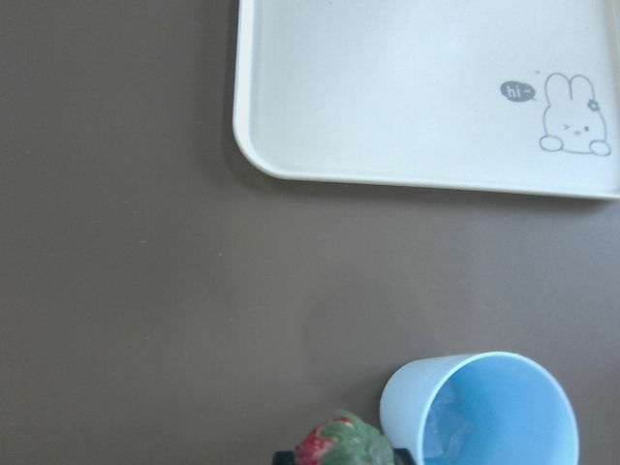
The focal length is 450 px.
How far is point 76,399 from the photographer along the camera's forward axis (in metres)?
0.24

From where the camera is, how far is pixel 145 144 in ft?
0.90

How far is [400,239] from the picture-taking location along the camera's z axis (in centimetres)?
29.2

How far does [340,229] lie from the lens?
0.938 feet

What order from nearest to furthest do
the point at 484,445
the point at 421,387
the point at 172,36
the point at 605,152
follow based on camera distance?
the point at 421,387
the point at 484,445
the point at 172,36
the point at 605,152

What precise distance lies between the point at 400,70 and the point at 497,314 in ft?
0.58

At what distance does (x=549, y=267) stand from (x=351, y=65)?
0.19m

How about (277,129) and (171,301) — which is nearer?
(171,301)

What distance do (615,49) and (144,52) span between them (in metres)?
0.35

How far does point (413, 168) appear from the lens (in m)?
0.30

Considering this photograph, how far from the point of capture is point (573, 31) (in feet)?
1.15

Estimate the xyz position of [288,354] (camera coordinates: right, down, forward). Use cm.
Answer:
(-1.3, 7.0, 26.6)

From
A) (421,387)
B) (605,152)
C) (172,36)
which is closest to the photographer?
(421,387)

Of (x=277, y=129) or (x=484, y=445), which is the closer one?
(x=484, y=445)

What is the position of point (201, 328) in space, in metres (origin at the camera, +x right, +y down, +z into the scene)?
(-0.063, 0.054, 0.259)

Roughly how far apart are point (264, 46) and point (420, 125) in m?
0.12

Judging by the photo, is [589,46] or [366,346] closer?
[366,346]

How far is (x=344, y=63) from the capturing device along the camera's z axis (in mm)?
307

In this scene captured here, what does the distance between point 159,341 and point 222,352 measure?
3.6cm

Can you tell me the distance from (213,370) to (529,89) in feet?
0.96

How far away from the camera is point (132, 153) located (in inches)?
10.65

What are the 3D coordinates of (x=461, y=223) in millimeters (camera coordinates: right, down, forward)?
(101, -8, 303)

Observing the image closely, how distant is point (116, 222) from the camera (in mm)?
262
